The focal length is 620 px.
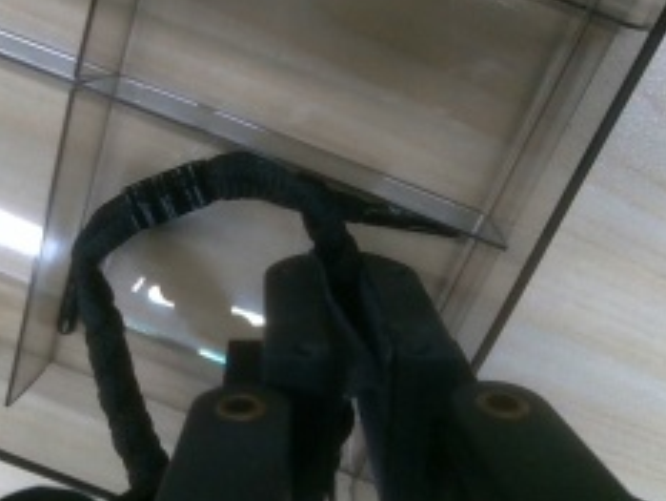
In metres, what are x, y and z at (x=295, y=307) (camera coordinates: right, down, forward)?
(-0.005, 0.008, 0.087)

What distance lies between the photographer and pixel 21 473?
140 millimetres

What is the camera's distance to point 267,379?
0.078 meters

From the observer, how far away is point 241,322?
127mm

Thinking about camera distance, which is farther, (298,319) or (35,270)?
(35,270)

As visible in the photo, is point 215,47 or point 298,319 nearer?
point 298,319

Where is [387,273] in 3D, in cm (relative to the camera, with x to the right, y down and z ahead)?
(0.8, 0.4, 10.0)

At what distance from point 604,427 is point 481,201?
0.056 m

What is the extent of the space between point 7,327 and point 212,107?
0.218 feet

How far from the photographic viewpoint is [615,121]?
115 millimetres

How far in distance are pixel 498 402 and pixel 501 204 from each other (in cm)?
5.3

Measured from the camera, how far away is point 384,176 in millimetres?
118

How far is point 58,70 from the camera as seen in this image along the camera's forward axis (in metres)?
0.111

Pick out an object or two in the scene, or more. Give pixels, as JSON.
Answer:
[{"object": "black hair tie", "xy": [167, 193]}]

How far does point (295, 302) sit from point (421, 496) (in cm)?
3.1

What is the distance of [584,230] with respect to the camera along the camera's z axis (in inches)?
4.75

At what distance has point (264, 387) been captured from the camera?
0.247 ft
